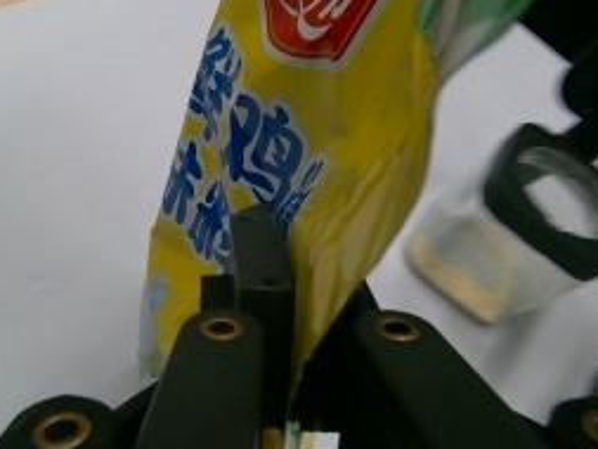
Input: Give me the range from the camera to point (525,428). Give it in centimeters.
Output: About 5.9 centimeters
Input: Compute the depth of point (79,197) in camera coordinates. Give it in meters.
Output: About 0.253 meters
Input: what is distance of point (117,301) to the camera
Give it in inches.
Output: About 9.2 inches
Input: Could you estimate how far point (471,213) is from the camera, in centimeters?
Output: About 28.2 centimeters
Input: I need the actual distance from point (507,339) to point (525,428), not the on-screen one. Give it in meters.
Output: About 0.290 meters
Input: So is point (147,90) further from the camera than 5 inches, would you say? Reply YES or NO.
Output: YES
